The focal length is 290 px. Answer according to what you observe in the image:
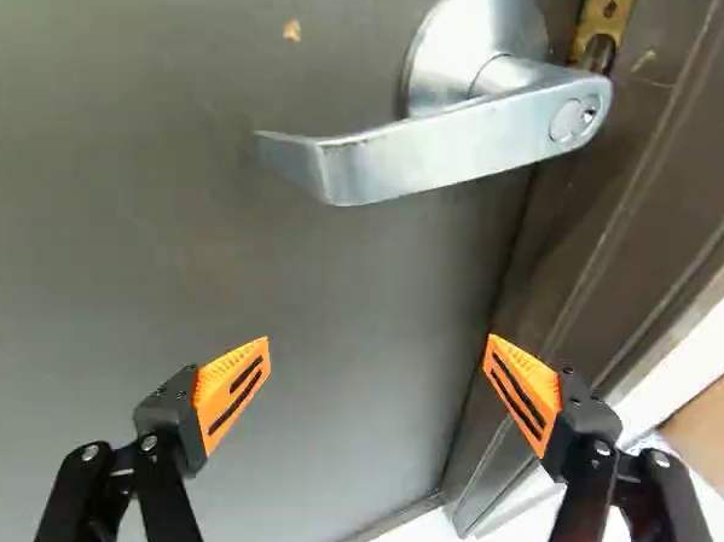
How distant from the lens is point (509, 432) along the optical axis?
42.9cm

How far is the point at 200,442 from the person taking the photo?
0.12m

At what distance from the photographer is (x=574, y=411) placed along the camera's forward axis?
112mm

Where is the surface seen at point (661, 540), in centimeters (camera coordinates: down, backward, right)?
(7.8, -7.3, 8.7)

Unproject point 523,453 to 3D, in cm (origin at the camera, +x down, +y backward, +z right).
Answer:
(27.2, -41.0, 24.2)

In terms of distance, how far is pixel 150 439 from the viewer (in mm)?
102

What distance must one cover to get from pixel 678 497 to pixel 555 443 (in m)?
0.04

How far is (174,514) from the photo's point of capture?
0.270 ft

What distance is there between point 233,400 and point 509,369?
0.472 feet

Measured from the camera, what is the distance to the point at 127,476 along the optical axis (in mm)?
101

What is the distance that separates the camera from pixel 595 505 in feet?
0.26

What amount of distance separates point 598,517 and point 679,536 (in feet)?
0.07

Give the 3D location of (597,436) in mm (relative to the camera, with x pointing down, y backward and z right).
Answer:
(64, -106, 92)

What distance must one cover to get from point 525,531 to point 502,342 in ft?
3.13

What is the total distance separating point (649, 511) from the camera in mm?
87

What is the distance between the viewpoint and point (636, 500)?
3.69 inches

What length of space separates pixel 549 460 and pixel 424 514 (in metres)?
0.91
